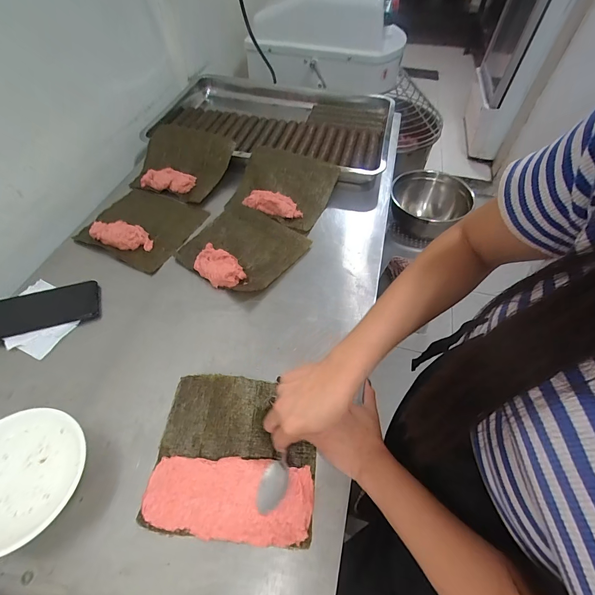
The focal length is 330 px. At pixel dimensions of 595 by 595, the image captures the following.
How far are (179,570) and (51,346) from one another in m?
0.365

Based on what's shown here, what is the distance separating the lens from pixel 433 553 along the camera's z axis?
28.2cm

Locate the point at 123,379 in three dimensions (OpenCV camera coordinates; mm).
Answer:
(-252, 119, 476)

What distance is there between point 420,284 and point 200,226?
47.9cm

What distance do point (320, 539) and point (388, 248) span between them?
3.180 feet

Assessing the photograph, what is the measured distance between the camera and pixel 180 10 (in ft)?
2.805

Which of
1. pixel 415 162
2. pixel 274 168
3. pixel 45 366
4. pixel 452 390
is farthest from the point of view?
pixel 415 162

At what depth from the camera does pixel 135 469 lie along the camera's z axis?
1.334 ft

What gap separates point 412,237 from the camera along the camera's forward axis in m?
1.167

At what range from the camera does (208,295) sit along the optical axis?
569 millimetres

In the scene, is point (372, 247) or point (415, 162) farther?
point (415, 162)

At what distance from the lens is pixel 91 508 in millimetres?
381

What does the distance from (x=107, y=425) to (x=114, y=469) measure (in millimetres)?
59

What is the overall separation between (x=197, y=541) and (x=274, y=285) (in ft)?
1.194

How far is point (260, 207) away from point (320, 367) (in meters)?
0.432

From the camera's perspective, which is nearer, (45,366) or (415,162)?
(45,366)

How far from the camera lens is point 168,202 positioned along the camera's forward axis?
0.702m

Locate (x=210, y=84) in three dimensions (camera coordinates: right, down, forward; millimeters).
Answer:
(-263, -642, 985)

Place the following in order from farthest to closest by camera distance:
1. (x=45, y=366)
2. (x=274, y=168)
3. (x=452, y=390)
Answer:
(x=274, y=168)
(x=45, y=366)
(x=452, y=390)

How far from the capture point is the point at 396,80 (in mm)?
1087

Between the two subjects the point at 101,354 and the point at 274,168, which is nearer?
the point at 101,354

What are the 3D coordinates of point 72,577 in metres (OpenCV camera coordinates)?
(-0.235, 0.293, 0.343)

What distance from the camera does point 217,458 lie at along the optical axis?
41.4cm
